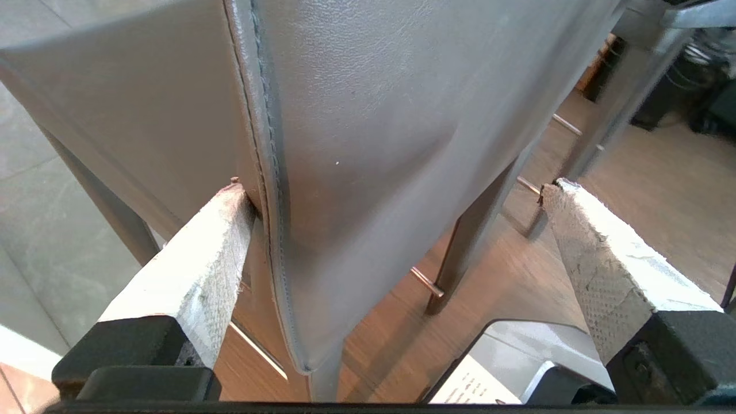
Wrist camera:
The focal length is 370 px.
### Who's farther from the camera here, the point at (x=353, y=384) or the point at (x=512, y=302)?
point at (x=512, y=302)

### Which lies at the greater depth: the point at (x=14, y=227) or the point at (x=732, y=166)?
point at (x=732, y=166)

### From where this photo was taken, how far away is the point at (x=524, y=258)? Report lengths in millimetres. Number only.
987

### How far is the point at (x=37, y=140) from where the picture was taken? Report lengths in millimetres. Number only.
1032

